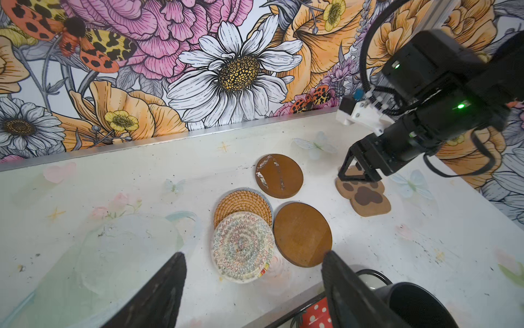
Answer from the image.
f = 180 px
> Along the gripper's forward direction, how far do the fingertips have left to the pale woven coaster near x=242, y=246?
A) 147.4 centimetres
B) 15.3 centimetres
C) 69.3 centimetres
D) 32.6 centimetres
B) 15.3 centimetres
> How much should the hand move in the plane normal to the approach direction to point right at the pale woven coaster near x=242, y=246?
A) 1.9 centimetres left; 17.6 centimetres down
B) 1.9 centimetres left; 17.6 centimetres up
A) 1.9 centimetres left; 17.6 centimetres down
